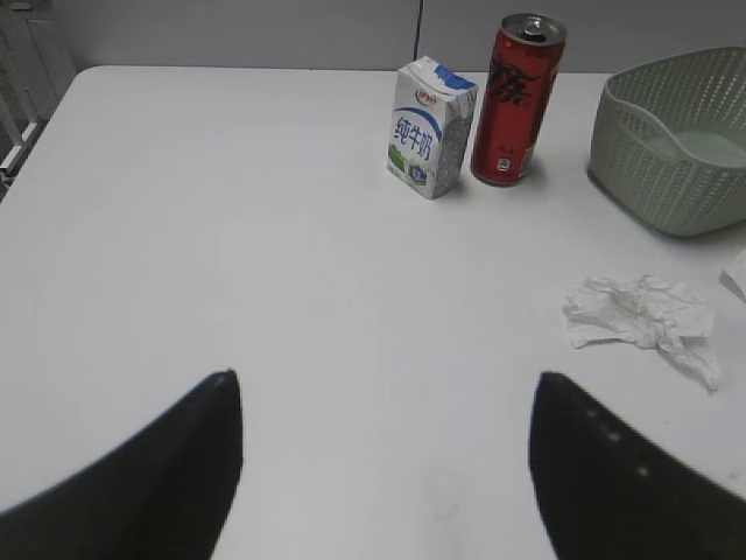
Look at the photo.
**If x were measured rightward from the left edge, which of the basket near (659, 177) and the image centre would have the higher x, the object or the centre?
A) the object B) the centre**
A

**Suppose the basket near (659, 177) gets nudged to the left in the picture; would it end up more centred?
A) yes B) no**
A

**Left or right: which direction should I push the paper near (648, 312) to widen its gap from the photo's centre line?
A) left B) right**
B

